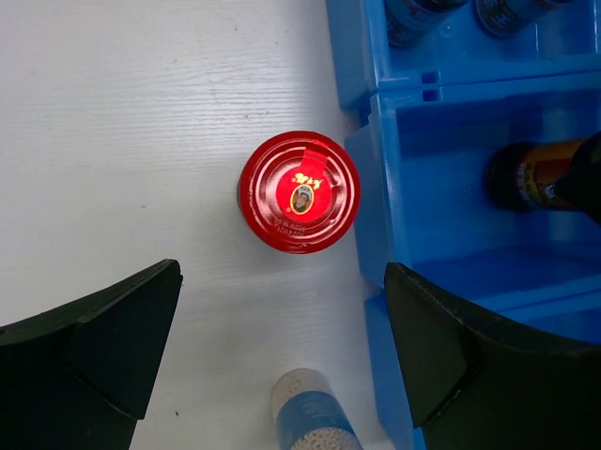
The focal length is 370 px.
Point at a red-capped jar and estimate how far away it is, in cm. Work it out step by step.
Location: (299, 191)
Endpoints: (238, 192), (359, 192)
Span in pixels = 359 - 238 = 121 px
True span ≈ 6.5 cm
Depth = focal length · true span / span in pixels = 370 · 6.5 / 121 = 19.9 cm
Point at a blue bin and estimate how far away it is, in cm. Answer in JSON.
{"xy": [457, 53], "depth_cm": 34.1}
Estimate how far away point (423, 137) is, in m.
0.343
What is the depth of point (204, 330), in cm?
32.9
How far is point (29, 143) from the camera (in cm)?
29.3
